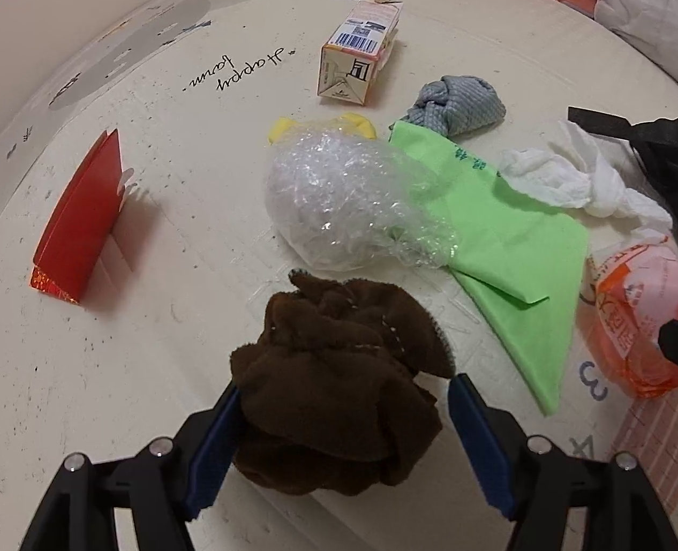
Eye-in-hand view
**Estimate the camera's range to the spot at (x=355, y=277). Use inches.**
6.4 inches

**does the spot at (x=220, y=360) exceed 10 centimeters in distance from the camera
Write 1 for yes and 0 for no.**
1

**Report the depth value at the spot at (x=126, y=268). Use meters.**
0.184 meters

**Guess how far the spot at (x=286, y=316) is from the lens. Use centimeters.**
9.8 centimeters

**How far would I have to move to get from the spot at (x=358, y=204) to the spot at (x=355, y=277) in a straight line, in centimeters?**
4.7 centimeters

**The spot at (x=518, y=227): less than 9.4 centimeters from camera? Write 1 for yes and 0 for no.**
0

